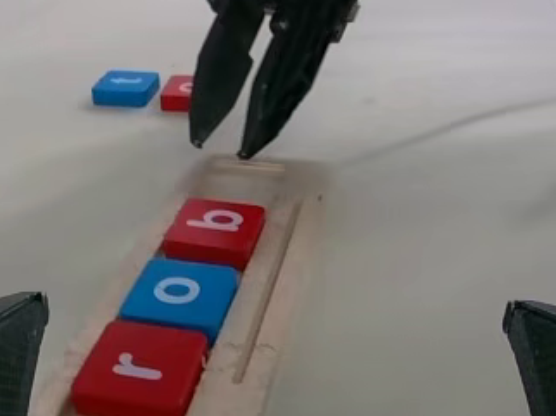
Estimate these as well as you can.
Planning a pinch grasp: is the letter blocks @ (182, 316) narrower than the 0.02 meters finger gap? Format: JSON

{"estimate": false}

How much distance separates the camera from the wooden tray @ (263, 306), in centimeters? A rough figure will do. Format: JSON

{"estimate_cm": 23}

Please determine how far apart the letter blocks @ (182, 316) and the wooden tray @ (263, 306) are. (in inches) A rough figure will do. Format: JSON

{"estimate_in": 1}

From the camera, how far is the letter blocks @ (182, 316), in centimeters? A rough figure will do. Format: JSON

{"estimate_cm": 21}

